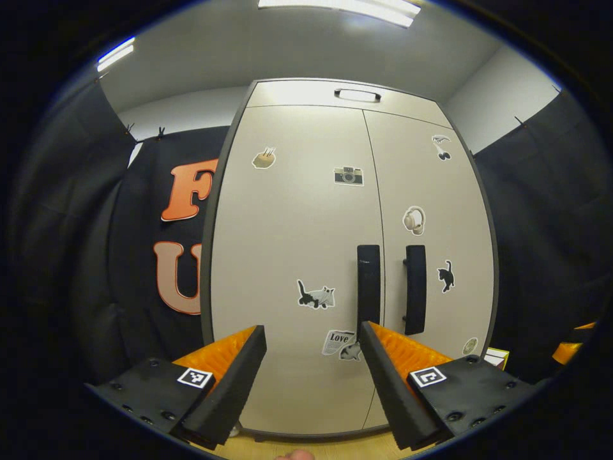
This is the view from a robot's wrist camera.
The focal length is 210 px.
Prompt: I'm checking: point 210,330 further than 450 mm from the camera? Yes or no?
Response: no

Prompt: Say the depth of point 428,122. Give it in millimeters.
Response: 380 mm

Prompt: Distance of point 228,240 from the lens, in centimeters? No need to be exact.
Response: 29 cm

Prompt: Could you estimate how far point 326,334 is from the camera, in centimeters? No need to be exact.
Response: 26 cm

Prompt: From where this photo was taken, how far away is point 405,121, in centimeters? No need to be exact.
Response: 38 cm

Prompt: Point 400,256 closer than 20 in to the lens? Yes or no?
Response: yes

